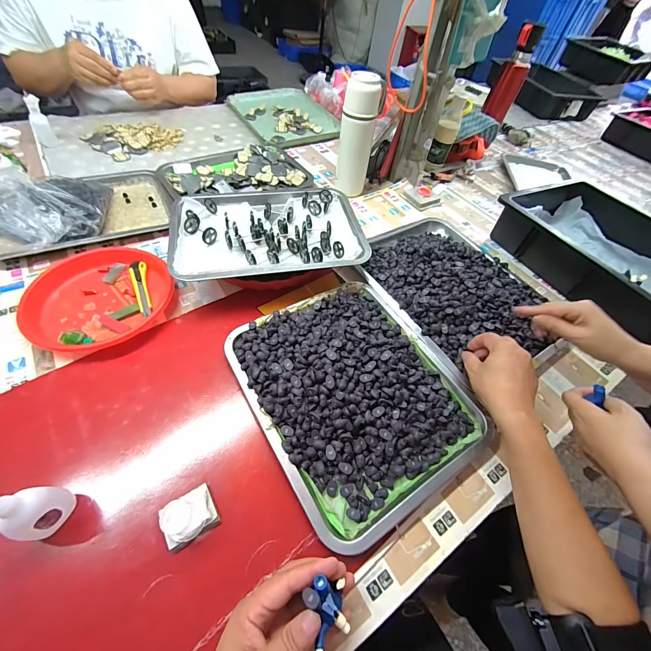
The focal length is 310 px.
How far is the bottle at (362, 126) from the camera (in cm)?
63.5
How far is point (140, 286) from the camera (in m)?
0.479
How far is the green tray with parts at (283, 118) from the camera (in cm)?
91.5
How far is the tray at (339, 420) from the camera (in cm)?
40.6
